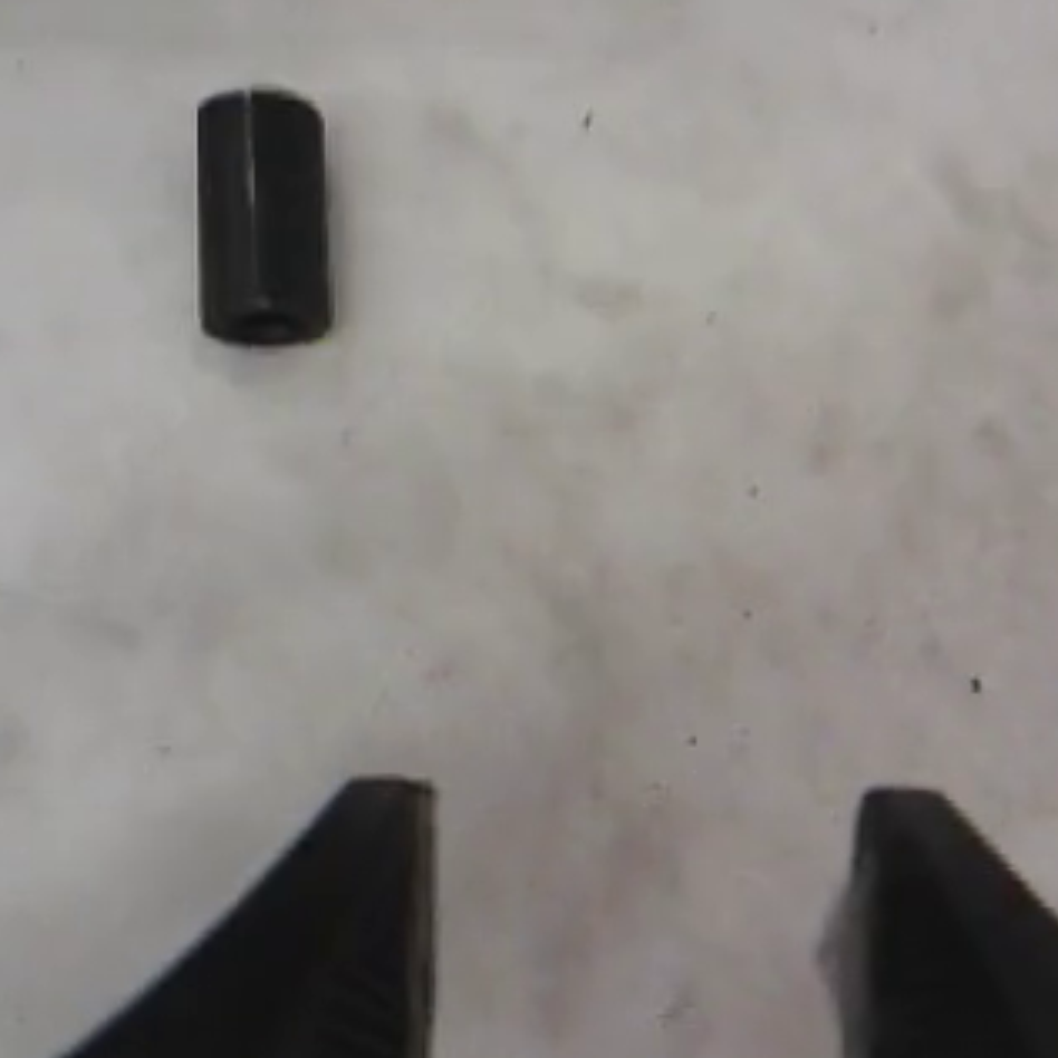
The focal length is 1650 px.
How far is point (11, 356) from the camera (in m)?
0.221
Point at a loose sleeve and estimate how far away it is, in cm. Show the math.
Location: (259, 219)
Edges: (266, 92), (266, 346)
Size in the image = 346 - 92 = 254 px
Real size ≈ 3.5 cm
Distance = focal length * real size / size in the image = 1650 * 3.5 / 254 = 22.7 cm
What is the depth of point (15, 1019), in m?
0.200
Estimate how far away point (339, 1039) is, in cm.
8.9
